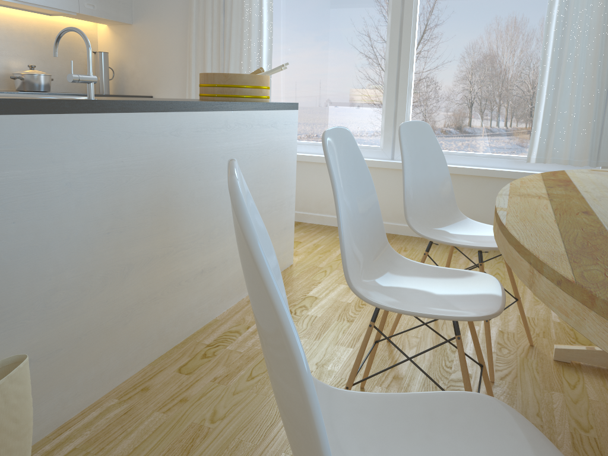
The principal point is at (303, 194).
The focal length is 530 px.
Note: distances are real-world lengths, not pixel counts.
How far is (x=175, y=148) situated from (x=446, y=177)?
3.84 feet

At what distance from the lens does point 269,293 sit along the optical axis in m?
0.48

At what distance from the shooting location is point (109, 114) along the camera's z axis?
5.28 ft

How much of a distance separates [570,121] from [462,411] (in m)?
2.90

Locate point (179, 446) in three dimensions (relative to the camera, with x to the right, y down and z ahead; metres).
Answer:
(-0.35, 0.71, 1.48)

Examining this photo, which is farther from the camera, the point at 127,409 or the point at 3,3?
the point at 3,3

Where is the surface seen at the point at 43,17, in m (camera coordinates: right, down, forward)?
(-2.06, -1.40, 4.15)

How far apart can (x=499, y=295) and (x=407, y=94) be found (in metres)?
2.61

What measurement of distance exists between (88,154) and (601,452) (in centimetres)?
172

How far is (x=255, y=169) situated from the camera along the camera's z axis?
101 inches

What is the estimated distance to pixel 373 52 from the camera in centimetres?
389

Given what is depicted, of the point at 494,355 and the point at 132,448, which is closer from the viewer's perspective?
the point at 132,448

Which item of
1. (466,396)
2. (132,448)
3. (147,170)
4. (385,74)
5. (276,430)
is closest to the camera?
(466,396)

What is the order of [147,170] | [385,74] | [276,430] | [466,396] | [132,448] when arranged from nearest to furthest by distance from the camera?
[466,396]
[132,448]
[276,430]
[147,170]
[385,74]

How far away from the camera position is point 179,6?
4.33 meters

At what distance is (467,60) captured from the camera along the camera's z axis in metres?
3.65

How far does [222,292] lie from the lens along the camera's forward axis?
2.38 metres

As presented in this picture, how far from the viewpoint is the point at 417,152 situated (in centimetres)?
221

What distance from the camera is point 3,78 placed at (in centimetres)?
388

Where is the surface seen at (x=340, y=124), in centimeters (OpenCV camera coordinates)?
(28, -54, 407)

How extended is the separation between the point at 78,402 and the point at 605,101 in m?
3.23

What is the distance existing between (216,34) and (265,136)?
1.90 m

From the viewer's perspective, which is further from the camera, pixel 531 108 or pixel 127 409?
pixel 531 108
